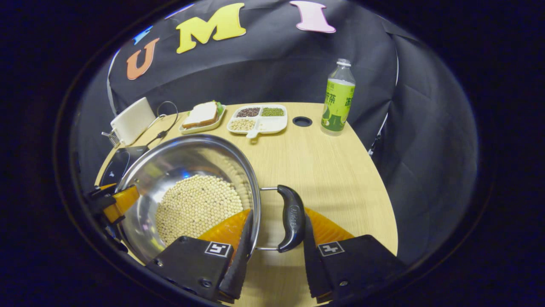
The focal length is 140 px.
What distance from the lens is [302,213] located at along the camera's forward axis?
109 mm

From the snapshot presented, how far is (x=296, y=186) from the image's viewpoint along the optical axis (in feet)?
0.749

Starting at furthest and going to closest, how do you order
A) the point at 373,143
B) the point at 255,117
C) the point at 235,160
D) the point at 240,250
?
the point at 373,143 > the point at 255,117 > the point at 235,160 > the point at 240,250

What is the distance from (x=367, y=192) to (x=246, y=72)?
638 mm

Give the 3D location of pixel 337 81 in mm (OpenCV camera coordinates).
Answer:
(135, -178, 221)

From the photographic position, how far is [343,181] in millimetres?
226

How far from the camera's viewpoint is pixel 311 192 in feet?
0.711

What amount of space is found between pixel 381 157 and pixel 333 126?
2.172ft

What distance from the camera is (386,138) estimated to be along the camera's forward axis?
60.9 centimetres

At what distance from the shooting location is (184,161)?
8.43 inches

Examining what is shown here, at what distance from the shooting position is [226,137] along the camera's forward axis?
345 millimetres

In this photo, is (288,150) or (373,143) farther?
(373,143)

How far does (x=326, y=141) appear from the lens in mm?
310

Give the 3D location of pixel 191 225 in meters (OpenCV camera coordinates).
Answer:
(-0.124, 0.119, 0.155)

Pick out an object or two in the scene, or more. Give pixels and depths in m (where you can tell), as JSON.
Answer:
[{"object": "pot", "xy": [187, 162], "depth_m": 0.215}, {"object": "cooktop", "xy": [117, 164]}]

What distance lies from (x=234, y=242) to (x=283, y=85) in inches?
24.98

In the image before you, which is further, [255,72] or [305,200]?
[255,72]

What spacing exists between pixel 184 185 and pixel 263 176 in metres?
0.153
